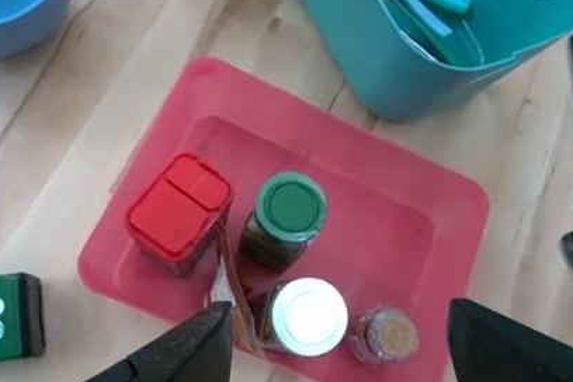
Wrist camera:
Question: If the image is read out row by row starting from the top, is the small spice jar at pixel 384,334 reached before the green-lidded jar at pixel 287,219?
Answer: no

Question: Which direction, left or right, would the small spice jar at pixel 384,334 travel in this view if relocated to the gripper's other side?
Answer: left

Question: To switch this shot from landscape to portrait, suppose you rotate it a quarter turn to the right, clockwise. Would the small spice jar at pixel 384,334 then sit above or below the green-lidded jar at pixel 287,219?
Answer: below

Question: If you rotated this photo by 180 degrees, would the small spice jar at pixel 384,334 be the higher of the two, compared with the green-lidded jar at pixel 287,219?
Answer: yes

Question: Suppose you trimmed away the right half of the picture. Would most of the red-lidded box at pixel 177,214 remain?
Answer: yes

